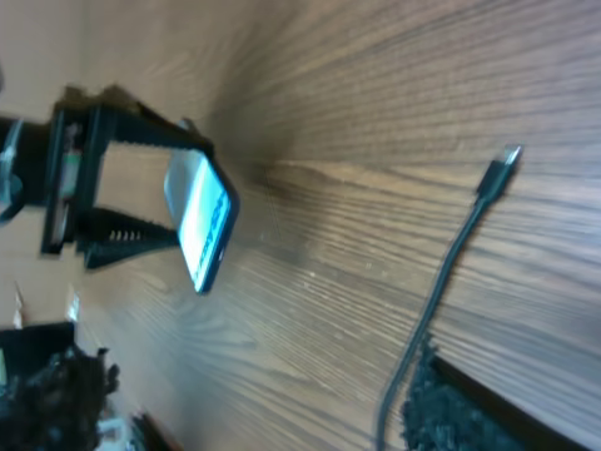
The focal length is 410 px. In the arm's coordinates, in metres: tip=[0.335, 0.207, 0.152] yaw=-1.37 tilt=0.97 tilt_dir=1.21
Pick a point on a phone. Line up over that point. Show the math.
Phone: at (202, 194)
Spot straight below the gripper: (519, 303)
Offset right in the image ≈ -0.167 m
Offset up in the image ≈ 0.060 m
Image right, in the arm's axes = (cos(yaw), sin(yaw)) = (cos(-1.37), sin(-1.37)) = (0.199, -0.980)
Image up, in the arm's axes = (-sin(yaw), cos(yaw)) = (0.980, 0.199)
Move = offset right · image right + offset up · image up = -0.167 · (0.199, -0.980) + 0.060 · (0.980, 0.199) = (0.026, 0.176) m
Goal = tip + move = (0.335, 0.207) + (0.026, 0.176) = (0.361, 0.383) m
Length of the move = √(0.026² + 0.176²) = 0.178 m
Already lined up (within 0.02 m)? 0.178 ≥ 0.02, so no
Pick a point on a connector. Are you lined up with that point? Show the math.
Connector: at (502, 168)
Spot straight below the gripper: (519, 303)
Offset right in the image ≈ -0.005 m
Offset up in the image ≈ 0.065 m
Image right, in the arm's axes = (cos(yaw), sin(yaw)) = (cos(-1.37), sin(-1.37)) = (0.199, -0.980)
Image up, in the arm's axes = (-sin(yaw), cos(yaw)) = (0.980, 0.199)
Move = offset right · image right + offset up · image up = -0.005 · (0.199, -0.980) + 0.065 · (0.980, 0.199) = (0.063, 0.018) m
Goal = tip + move = (0.335, 0.207) + (0.063, 0.018) = (0.398, 0.225) m
Length of the move = √(0.063² + 0.018²) = 0.066 m
Lined up (within 0.02 m)? 0.066 ≥ 0.02, so no
